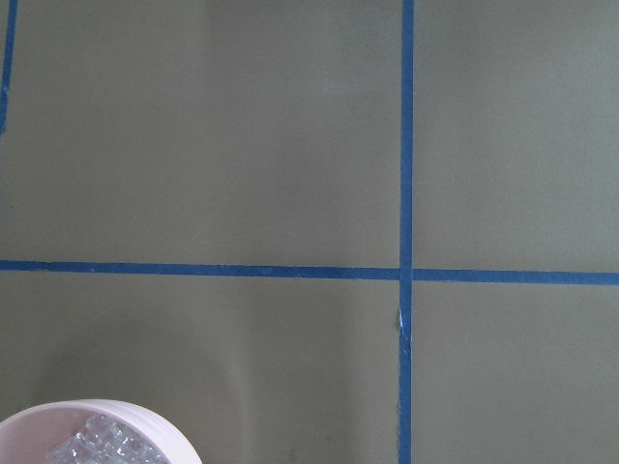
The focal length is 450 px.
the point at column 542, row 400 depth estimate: 35.7 centimeters.
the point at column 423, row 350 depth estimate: 37.3 centimeters.
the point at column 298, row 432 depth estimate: 38.2 centimeters.
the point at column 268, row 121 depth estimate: 40.9 centimeters.
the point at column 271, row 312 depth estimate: 39.5 centimeters.
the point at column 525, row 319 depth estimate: 36.4 centimeters.
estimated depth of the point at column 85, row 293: 42.2 centimeters.
